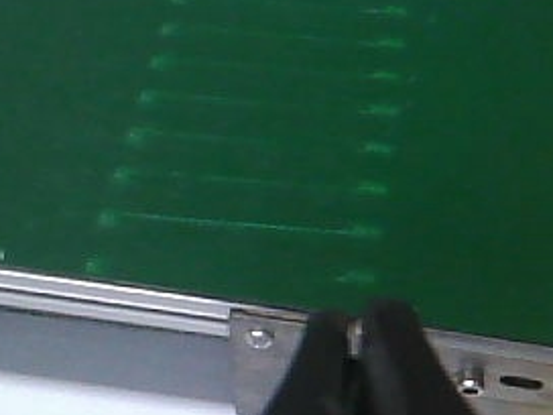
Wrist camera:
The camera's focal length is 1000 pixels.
Prompt: how far away is the spot at (275, 178) from the camera in this shot
A rough figure will do.
Response: 298 mm

Prompt: How far away does the spot at (167, 218) sit from the point where this was shot? A rough figure will do.
Response: 291 mm

Prompt: Measure the spot at (84, 76) to the spot at (275, 178), straight line. A rough figure will do.
Response: 71 mm

Prompt: Say the depth of the spot at (96, 220). A rough figure will do.
Response: 290 mm

Prompt: Tell me the distance between the spot at (167, 218) and the spot at (106, 47). A rough figure will do.
Response: 68 mm

Prompt: How distant is the spot at (450, 133) from the spot at (96, 220)? A rough figure will do.
Response: 109 mm

Prompt: In this image, is the spot at (33, 279) over 200 mm away from the camera?
Response: yes

Prompt: What's the z-distance of the spot at (450, 133) from the camera? A rough figure will do.
Response: 308 mm

